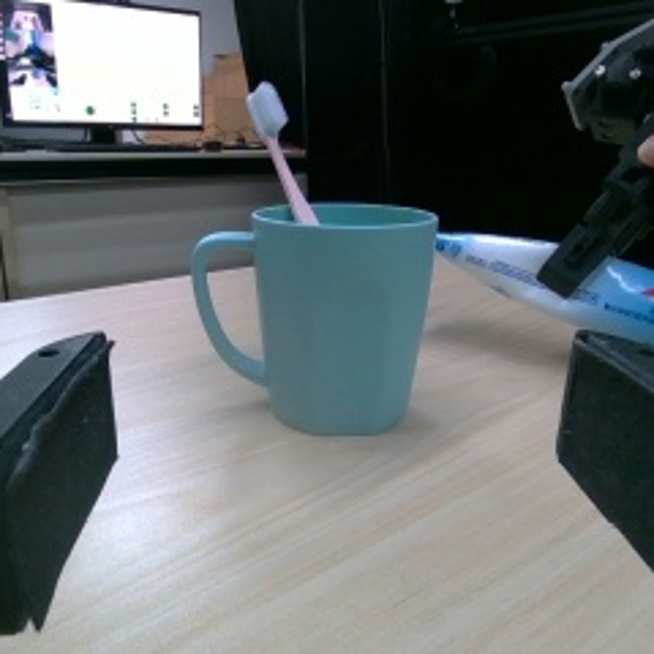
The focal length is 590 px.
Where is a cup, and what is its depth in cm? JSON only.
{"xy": [344, 268], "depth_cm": 24.8}
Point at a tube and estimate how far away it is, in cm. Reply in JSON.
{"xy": [633, 303], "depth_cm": 32.4}
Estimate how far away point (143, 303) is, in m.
0.51
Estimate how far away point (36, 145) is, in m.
1.47
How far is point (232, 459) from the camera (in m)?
0.26
